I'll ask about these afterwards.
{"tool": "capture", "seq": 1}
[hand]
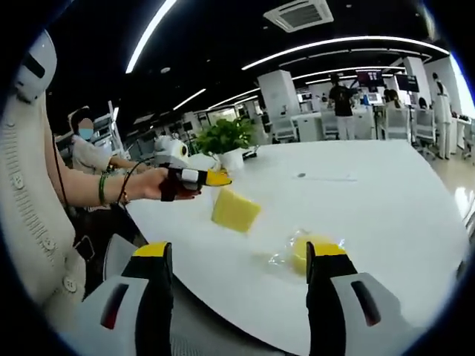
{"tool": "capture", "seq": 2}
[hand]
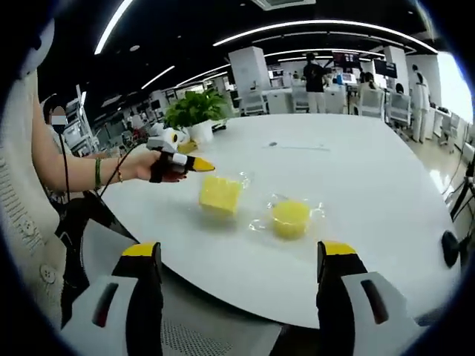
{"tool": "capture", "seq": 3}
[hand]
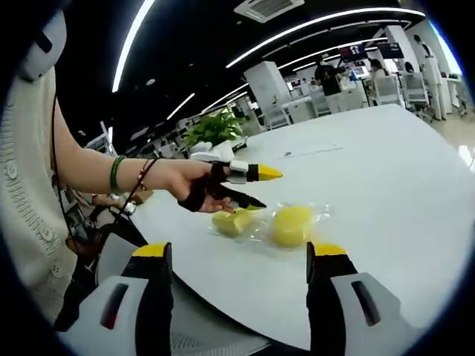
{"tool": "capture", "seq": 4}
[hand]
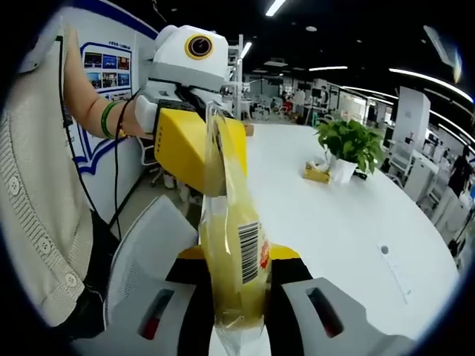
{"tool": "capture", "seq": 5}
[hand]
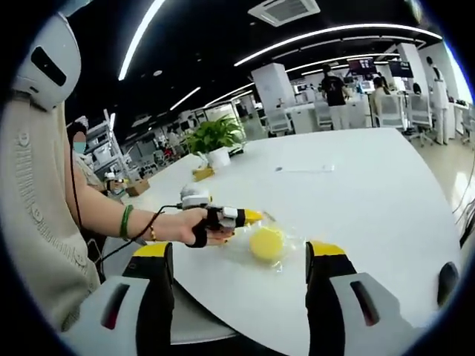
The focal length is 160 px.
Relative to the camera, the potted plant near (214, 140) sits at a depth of 93 centimetres.
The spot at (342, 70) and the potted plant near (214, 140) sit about 687 centimetres from each other.
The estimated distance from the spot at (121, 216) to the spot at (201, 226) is 17 centimetres.
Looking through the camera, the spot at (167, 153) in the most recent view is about 580 centimetres away.
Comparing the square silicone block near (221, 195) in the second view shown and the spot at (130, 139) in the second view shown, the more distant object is the spot at (130, 139) in the second view shown.
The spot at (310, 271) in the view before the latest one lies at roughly 32 centimetres from the camera.
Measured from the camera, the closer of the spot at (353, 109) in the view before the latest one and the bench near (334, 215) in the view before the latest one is the bench near (334, 215) in the view before the latest one.
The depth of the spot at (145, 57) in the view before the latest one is 156 centimetres.
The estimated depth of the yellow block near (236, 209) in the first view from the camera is 30 centimetres.
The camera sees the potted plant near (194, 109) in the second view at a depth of 74 centimetres.
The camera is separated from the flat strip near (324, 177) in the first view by 58 centimetres.
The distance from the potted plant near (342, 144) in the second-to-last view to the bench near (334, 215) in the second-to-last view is 31 centimetres.
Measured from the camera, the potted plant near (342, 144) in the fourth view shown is 58 centimetres away.
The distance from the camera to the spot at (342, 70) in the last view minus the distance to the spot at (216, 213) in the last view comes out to 393 centimetres.
